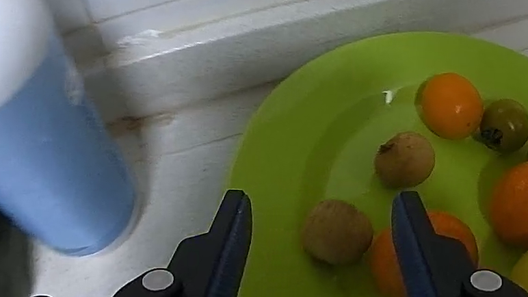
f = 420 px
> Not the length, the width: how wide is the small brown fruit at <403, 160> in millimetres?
Approx. 28 millimetres.
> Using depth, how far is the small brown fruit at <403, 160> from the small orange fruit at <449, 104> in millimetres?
Approx. 41 millimetres.
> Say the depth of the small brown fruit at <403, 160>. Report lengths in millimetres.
Approx. 186 millimetres.
